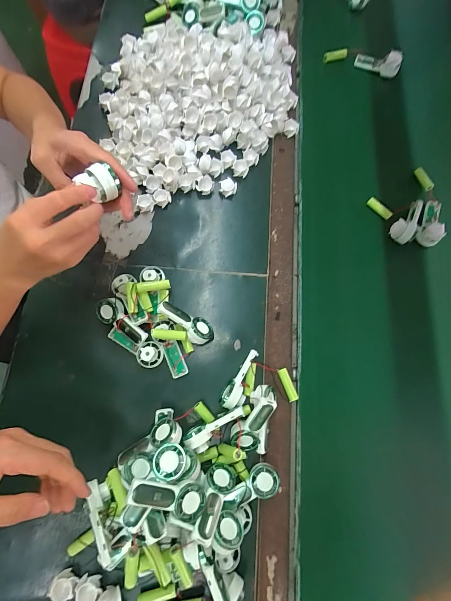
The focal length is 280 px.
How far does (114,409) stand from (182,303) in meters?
0.197

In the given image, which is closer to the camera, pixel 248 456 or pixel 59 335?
pixel 248 456

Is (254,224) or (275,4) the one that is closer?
(254,224)

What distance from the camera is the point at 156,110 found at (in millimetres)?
547

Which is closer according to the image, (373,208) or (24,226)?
(24,226)

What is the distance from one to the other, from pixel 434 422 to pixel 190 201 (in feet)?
2.076

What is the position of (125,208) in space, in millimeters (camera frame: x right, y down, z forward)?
(-118, -108, 335)

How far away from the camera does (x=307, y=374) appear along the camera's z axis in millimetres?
634

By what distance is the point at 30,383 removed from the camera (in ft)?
1.472

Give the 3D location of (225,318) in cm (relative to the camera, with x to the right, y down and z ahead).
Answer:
(0.0, 2.9, 47.8)

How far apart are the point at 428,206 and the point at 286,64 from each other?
424 mm

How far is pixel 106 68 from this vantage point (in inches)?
24.07

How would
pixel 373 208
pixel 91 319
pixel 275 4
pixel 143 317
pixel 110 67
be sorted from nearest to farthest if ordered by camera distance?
pixel 143 317, pixel 91 319, pixel 373 208, pixel 110 67, pixel 275 4

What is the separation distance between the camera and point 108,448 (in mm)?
421

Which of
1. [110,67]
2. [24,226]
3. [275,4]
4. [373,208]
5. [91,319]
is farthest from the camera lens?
[275,4]

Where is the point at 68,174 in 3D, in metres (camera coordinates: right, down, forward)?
(-0.190, -0.153, 0.344)

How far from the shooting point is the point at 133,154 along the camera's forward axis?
0.524 metres

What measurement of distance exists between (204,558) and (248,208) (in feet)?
1.703

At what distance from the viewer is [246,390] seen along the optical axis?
431 mm

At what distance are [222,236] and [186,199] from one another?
0.102 m

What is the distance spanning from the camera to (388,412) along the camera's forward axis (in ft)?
1.928

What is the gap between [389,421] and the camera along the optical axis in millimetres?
582

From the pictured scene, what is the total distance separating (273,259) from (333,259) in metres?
0.163
